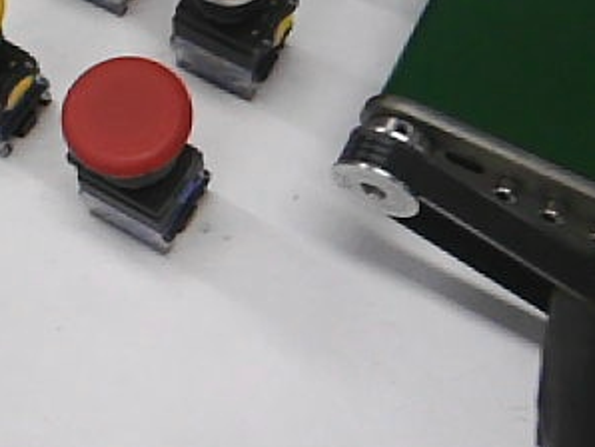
Q1. Is the spot at (562, 80) less than 70 centimeters from the camera?
A1. yes

Q2. Is the spot at (330, 248) less than 60 centimeters from the camera?
A2. yes

Q3. Is the spot at (350, 180) less than 63 centimeters from the camera?
A3. yes

Q4. Is the spot at (590, 218) less than 50 centimeters from the camera?
A4. yes

Q5. Is the spot at (280, 24) less than 20 centimeters from the camera?
A5. no

Q6. Is the spot at (530, 38) less than 13 centimeters from the camera?
A6. no

Q7. What's the depth of the spot at (364, 348) in this frame in cm?
A7. 33.3

Q8. How far off is the spot at (364, 348) from the spot at (280, 24) in cm?
A8. 11.2

